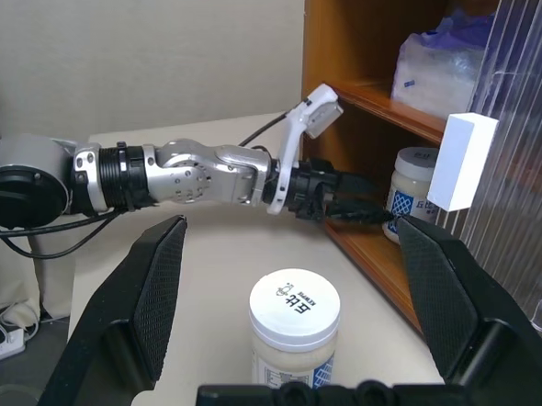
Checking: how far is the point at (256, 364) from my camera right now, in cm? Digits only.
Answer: 22.0
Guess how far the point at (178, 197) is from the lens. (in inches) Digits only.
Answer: 13.3
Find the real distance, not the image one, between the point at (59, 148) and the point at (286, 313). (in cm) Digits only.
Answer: 23.6
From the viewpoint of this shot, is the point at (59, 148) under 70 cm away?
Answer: yep
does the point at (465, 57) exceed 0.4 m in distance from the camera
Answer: nope
